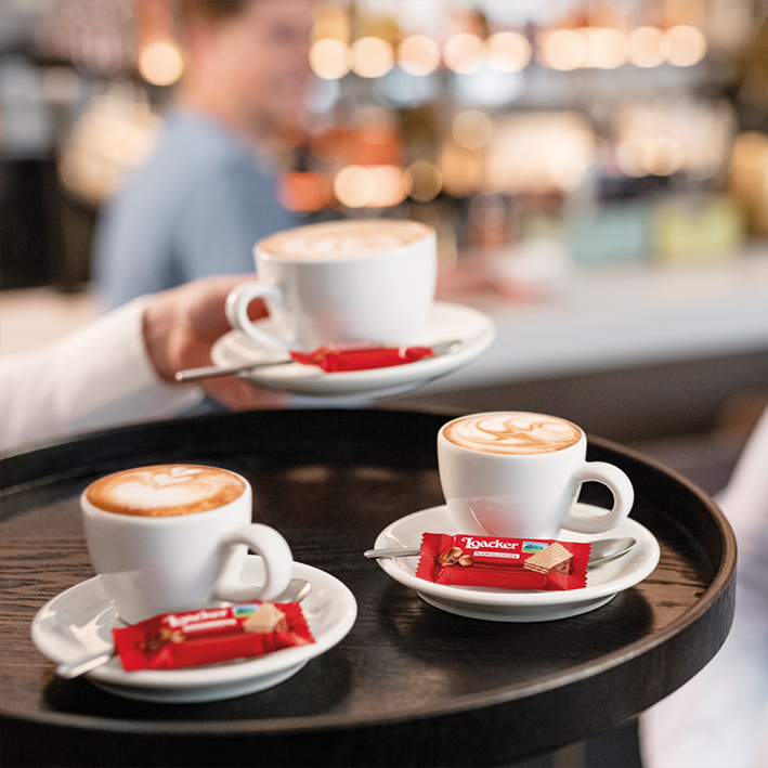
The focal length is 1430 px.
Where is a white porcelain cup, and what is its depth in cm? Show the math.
Position in the image: (341, 284)
Edges: (226, 306), (434, 267)
Span in pixels = √((434 − 226)² + (306 − 267)²) = 212 px
Real span ≈ 11.4 cm
Depth = focal length × real span / span in pixels = 1430 × 11.4 / 212 = 76.9 cm
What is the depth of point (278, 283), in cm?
76.9
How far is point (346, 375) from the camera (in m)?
0.73
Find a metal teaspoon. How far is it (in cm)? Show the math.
Position in the image: (283, 361)
Edges: (174, 376), (460, 346)
Span in pixels = √((460 − 174)² + (376 − 346)²) = 288 px
Real span ≈ 15.0 cm
Depth = focal length × real span / span in pixels = 1430 × 15.0 / 288 = 74.5 cm
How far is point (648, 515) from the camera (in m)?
0.72
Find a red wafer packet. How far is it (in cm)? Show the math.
Position in the image: (211, 635)
Edges: (116, 648), (307, 624)
Span in pixels = √((307 − 116)² + (648 − 624)²) = 193 px
Real span ≈ 7.5 cm
Depth = focal length × real span / span in pixels = 1430 × 7.5 / 193 = 55.6 cm
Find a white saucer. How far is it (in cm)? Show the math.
Position in the image: (187, 685)
Edges: (38, 649), (353, 623)
Span in pixels = √((353 − 38)² + (649 − 623)²) = 316 px
Real span ≈ 12.5 cm
Depth = focal length × real span / span in pixels = 1430 × 12.5 / 316 = 56.6 cm
